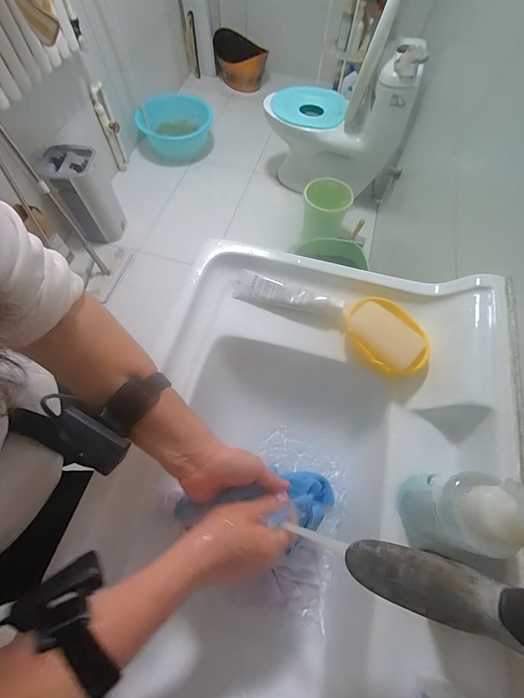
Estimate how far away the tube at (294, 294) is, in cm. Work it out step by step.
Endpoints: (237, 281), (342, 313)
True size ≈ 18.2 cm
Apparent size = √((342 - 237)² + (313 - 281)²) = 110 px
Focal length ≈ 310 px
Depth = focal length × true size / apparent size = 310 × 18.2 / 110 = 51.3 cm
